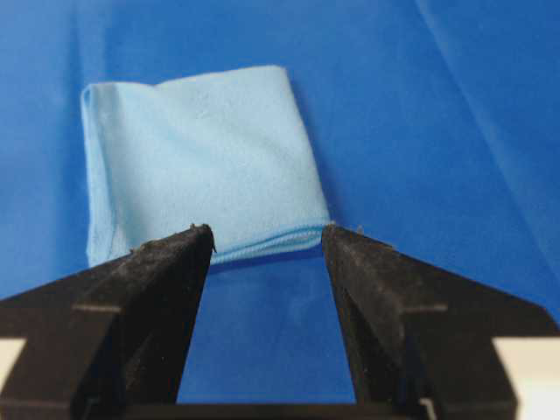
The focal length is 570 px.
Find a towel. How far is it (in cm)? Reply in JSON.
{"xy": [211, 148], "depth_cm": 37.4}
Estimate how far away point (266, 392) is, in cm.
29.5
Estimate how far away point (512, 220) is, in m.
0.347
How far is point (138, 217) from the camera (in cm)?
34.4
